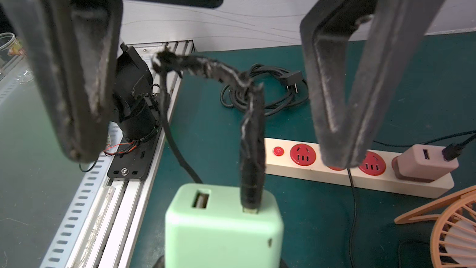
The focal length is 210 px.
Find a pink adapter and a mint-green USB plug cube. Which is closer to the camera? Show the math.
Pink adapter: pixel (423, 163), depth ≈ 24.4 cm
Mint-green USB plug cube: pixel (223, 252), depth ≈ 7.1 cm
Compare the depths: 7.1 < 24.4
Closer to the camera: mint-green USB plug cube
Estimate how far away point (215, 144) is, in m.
0.39
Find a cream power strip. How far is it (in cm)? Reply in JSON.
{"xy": [359, 176], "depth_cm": 29.0}
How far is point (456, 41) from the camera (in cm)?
48.7
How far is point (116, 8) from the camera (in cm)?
8.2
